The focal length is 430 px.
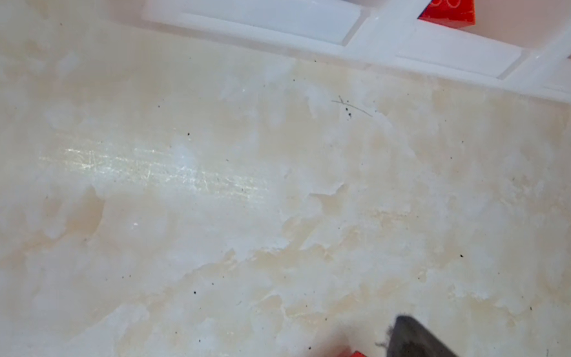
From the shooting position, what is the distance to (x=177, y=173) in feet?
0.703

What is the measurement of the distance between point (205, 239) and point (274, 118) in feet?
0.234

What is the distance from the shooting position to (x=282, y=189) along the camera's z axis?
0.251 meters

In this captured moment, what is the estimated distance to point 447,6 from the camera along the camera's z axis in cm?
27.9

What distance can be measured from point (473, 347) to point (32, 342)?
0.281 metres

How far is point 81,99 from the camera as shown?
18.3 centimetres

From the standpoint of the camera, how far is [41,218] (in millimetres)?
179

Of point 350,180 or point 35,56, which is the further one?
point 350,180

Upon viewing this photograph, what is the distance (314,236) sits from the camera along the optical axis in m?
0.266

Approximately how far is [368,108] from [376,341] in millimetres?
129

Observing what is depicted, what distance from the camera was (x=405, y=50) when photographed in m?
0.245

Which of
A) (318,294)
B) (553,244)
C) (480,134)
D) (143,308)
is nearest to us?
(143,308)

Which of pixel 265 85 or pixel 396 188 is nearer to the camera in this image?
pixel 265 85

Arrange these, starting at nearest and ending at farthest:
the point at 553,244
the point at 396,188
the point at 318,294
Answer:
the point at 318,294 → the point at 396,188 → the point at 553,244

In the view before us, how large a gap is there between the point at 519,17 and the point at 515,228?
0.476 ft

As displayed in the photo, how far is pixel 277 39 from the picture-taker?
204 millimetres

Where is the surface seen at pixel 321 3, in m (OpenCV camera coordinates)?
(0.017, -0.076, 0.201)

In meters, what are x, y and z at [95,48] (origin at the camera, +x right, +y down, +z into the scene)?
(-0.088, -0.056, 0.184)

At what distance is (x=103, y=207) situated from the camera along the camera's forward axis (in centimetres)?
19.5

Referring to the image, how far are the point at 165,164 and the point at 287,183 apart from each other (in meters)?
0.073

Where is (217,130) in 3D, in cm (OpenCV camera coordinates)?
(-3.6, -2.4, 22.5)

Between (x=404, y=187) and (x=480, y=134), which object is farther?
(x=480, y=134)

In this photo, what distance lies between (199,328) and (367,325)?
0.109 meters
